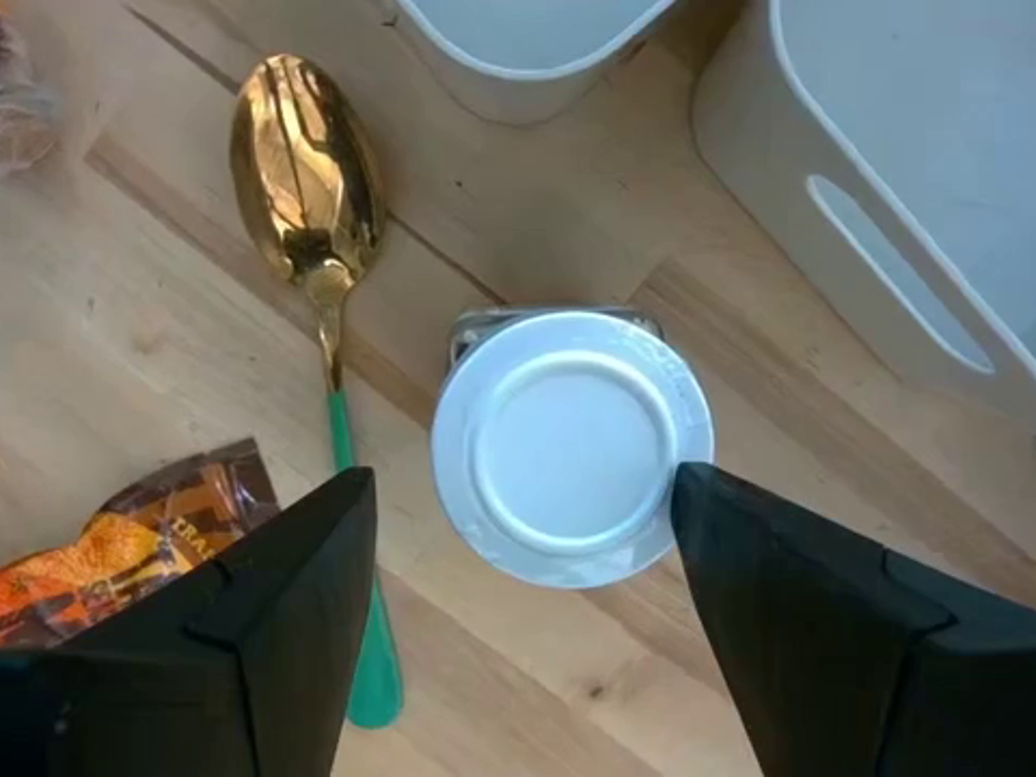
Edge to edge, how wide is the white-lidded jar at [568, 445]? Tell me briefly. Best guess: 45 mm.
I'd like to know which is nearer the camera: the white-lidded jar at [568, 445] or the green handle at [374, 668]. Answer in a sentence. The nearer one is the white-lidded jar.
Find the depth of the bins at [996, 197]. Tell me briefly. Estimated at 204 mm.
